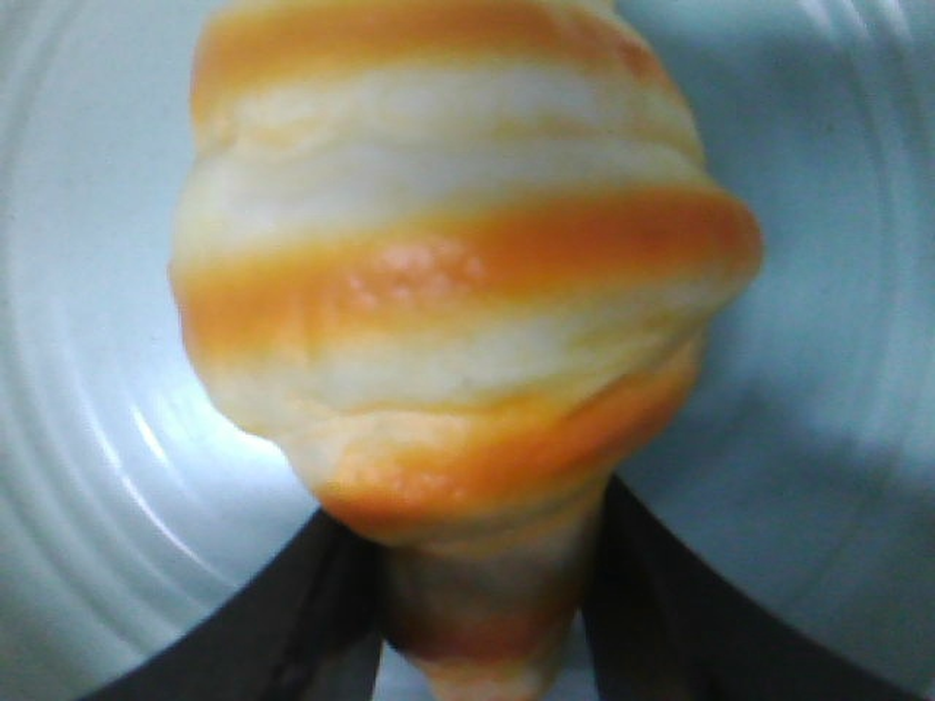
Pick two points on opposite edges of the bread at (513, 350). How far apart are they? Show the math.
Real size ≈ 6.6 cm
Edges: (189, 350), (701, 350)
Apparent size = 701 - 189 = 512 px
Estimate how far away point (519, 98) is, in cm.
8.1
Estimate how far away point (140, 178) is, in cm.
12.3
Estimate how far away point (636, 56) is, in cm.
9.3
